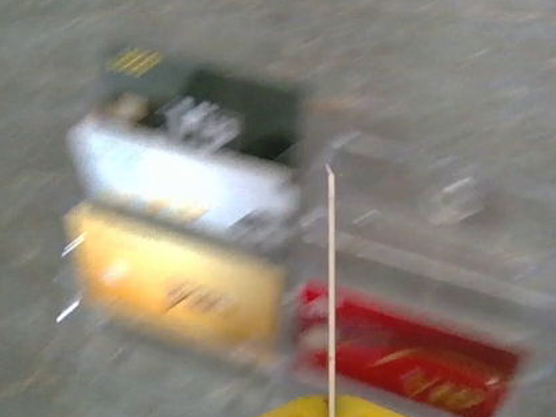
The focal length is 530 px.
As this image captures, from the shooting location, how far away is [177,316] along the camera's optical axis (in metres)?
0.232

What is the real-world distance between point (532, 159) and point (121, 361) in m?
0.250

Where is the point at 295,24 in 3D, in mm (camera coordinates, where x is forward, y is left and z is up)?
(371, -13, 128)

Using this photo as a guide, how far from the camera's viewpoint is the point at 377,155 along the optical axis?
308mm

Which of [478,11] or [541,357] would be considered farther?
[478,11]

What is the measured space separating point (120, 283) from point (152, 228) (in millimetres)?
35

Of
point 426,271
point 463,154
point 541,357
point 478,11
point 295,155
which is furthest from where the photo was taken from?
point 478,11

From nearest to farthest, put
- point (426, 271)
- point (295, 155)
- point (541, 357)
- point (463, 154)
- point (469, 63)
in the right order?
point (295, 155)
point (541, 357)
point (426, 271)
point (463, 154)
point (469, 63)

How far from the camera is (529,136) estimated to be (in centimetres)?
30.4

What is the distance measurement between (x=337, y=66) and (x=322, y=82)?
0.017 meters

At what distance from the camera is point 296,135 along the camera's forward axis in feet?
0.653

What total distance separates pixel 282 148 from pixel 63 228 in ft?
0.531

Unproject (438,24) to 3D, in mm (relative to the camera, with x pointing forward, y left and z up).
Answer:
(358, -111, 127)

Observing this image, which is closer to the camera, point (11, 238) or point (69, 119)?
point (11, 238)

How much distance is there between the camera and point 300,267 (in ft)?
0.679

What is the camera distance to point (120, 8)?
0.396 metres

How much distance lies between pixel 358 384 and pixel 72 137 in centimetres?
23.4

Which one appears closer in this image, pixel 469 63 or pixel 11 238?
pixel 11 238

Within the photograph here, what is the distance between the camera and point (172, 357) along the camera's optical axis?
0.262 m

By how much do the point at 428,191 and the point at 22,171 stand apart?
0.239 meters

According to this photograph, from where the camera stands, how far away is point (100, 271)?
0.778ft

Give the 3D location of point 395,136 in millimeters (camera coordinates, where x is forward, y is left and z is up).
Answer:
(314, -71, 43)

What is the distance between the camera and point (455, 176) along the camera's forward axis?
0.295m
